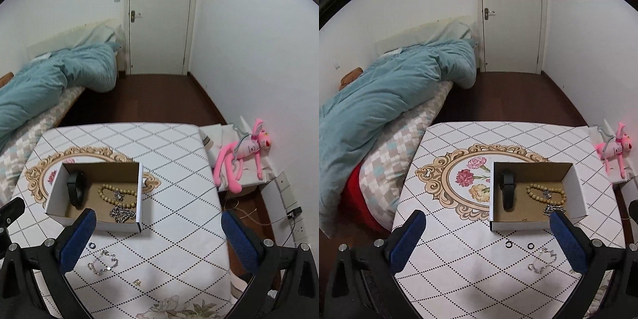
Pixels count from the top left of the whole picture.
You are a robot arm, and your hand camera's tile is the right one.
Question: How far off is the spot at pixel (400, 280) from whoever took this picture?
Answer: 20.5 centimetres

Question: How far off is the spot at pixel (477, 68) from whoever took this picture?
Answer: 198.7 centimetres

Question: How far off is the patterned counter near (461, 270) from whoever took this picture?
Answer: 22.6 centimetres

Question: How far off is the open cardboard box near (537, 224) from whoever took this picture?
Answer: 23.0 centimetres

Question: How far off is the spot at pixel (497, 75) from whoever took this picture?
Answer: 188.7 centimetres

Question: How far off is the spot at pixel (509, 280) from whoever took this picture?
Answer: 20.5 centimetres

